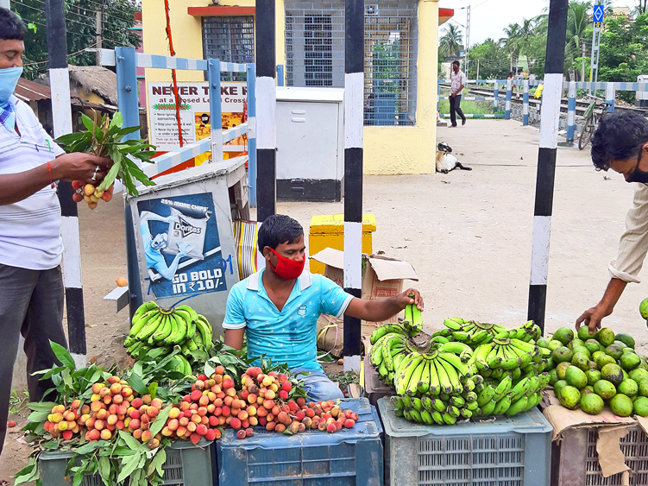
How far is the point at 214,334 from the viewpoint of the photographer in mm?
4694

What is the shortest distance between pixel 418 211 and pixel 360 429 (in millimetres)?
7197

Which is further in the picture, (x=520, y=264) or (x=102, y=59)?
(x=520, y=264)

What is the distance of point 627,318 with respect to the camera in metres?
5.43

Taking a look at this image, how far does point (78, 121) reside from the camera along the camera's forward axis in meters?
15.4

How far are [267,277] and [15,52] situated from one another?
1.50 meters

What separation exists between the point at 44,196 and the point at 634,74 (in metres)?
34.4

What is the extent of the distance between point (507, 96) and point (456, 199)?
63.4 feet

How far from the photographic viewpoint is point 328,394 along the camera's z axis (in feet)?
10.3

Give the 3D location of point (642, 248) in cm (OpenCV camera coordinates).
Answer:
(169, 3, 337)

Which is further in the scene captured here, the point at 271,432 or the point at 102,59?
the point at 102,59

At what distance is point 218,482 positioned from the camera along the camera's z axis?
8.92 ft

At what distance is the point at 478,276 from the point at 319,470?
4.27 metres

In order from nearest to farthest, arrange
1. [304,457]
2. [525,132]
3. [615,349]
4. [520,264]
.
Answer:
[304,457], [615,349], [520,264], [525,132]

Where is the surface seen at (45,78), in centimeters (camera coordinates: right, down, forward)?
(-920, -542, 2212)

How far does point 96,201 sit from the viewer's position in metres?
2.95

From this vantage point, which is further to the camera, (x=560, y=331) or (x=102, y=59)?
(x=102, y=59)

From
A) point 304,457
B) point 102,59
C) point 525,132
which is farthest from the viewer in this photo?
point 525,132

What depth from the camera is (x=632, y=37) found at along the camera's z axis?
110 feet

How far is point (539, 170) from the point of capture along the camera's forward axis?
11.8ft

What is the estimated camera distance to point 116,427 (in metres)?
2.65

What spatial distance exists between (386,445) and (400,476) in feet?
0.45

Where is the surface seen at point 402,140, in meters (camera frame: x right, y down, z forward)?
(1.55, -2.03, 12.83)
